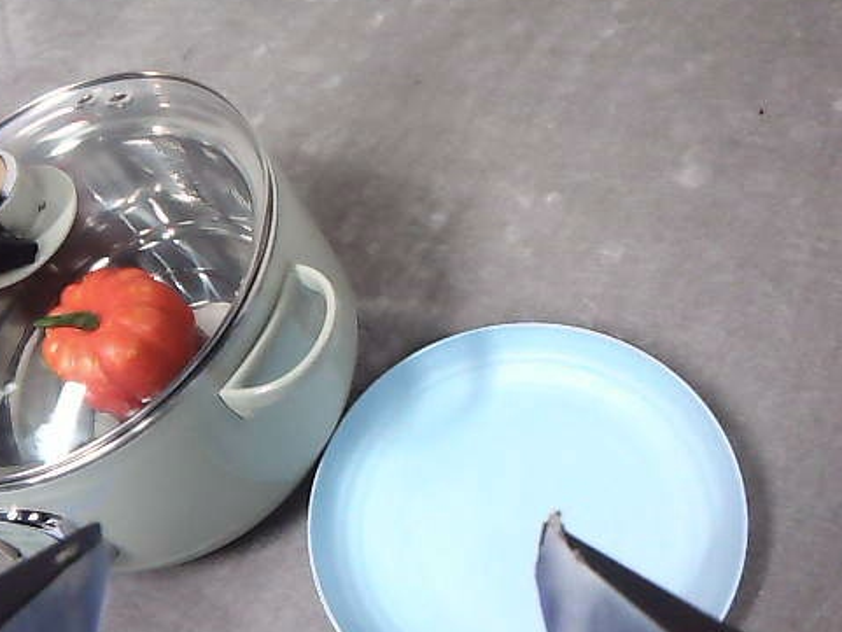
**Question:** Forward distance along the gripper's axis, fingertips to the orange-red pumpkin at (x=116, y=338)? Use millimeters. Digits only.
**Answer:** 269

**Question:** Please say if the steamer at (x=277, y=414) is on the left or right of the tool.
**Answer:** left

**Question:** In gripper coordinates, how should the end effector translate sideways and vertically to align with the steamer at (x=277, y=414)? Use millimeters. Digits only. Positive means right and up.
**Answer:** -21, -71

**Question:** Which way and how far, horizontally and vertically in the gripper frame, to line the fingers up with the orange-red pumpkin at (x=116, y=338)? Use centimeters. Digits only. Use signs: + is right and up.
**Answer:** -10.5, -4.8

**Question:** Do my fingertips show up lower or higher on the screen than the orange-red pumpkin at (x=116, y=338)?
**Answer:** lower

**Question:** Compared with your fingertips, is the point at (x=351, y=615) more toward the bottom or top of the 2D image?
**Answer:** bottom

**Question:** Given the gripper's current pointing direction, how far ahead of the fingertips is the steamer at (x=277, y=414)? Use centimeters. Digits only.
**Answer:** 22.5

